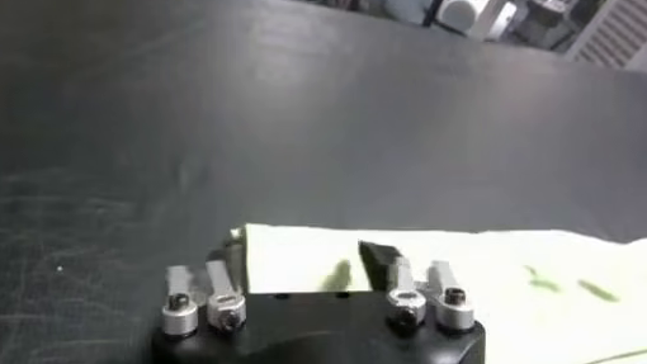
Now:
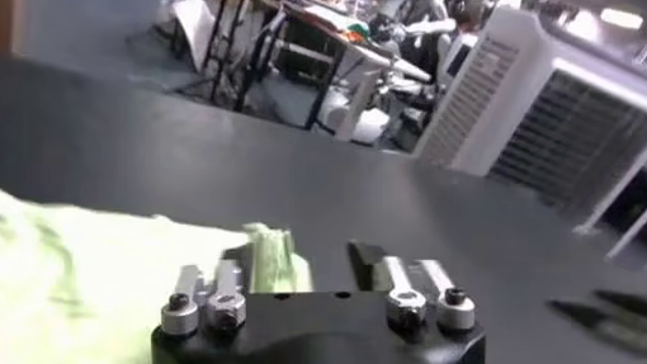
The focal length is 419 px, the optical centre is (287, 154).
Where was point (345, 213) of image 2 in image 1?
[616, 146]
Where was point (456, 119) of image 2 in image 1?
[637, 9]
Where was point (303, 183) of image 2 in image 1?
[560, 112]
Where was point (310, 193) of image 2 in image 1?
[573, 124]
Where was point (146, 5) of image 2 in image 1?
out of view
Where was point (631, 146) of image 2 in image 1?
out of view
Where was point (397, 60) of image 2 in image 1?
out of view
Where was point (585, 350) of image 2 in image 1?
out of view
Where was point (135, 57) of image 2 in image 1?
out of view
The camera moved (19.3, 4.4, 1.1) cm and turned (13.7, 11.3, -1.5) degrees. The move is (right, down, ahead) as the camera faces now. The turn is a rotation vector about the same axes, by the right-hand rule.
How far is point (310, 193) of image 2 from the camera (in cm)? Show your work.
Same point in image 1: (573, 124)
Lens distortion: small
Without the rotation = (573, 124) rotated by (-13.7, -11.3, 1.5) degrees = (467, 229)
Disparity in x = 467 - 310 = 157 px
Pixels from centre = 467 - 287 = 180 px
Depth = (focal length * move right - pixels from centre * move ahead) / disparity = (419 * 19.3 - 180 * 1.1) / 157 = (8086.7 - 198) / 157 = 7888.7 / 157 = 50.2 cm
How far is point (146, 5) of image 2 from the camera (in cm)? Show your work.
Same point in image 1: out of view, so can't triangulate
Depth ~ 432.5 cm
